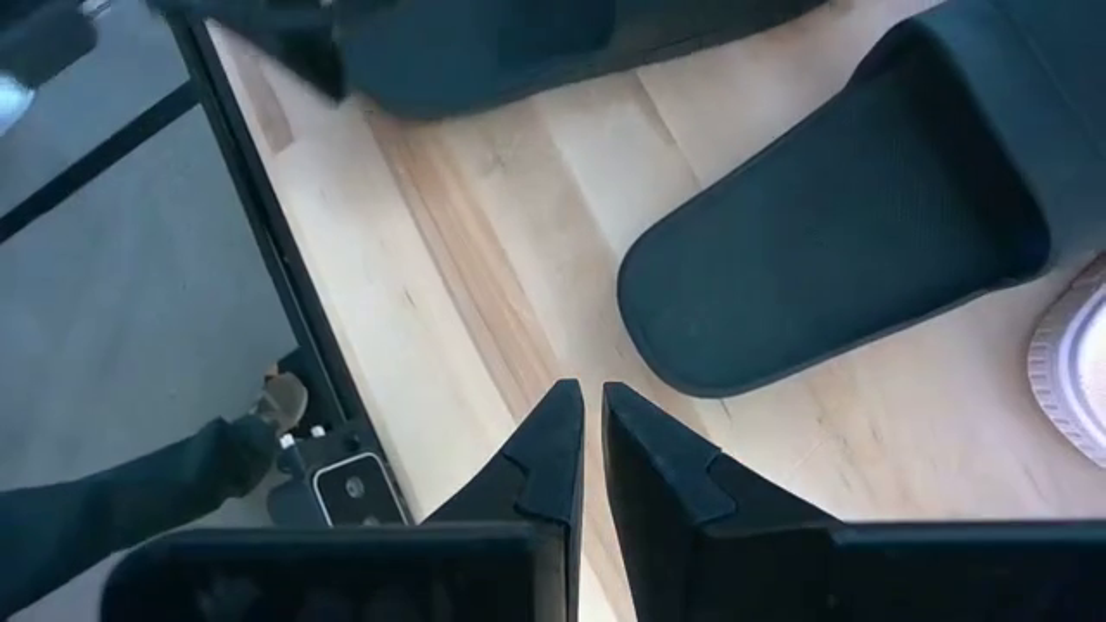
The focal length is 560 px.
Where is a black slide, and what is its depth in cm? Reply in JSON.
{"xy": [923, 196], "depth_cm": 19.5}
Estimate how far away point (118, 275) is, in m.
1.402
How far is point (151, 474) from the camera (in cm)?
106.1
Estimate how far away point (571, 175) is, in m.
0.256
